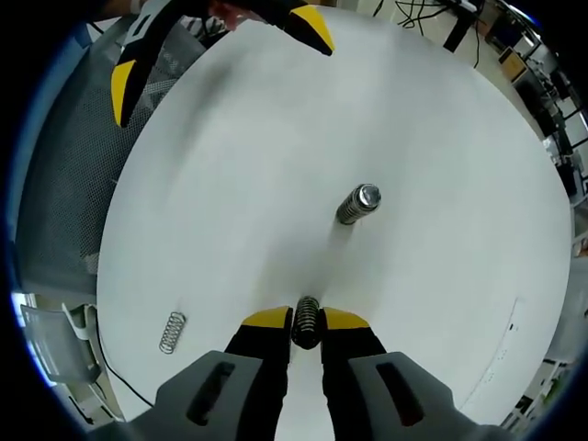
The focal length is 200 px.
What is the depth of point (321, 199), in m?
0.15
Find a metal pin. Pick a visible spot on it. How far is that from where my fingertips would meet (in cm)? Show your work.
Where the fingertips would meet: pixel (307, 314), depth ≈ 12.5 cm
Metal pin: pixel (362, 201), depth ≈ 9.0 cm
Forward = object depth − fingertip depth = 9.0 − 12.5 = -3.5 cm
Right of the fingertips ≈ 2.5 cm
Down from the fingertips ≈ -7.3 cm
Total distance = √(forward² + right² + down²) = √((-3.5)² + 2.5² + (-7.3)²) = 8.5 cm
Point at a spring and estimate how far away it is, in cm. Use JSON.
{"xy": [176, 322], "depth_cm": 13.5}
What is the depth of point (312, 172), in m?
0.15
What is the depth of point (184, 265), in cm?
14.4
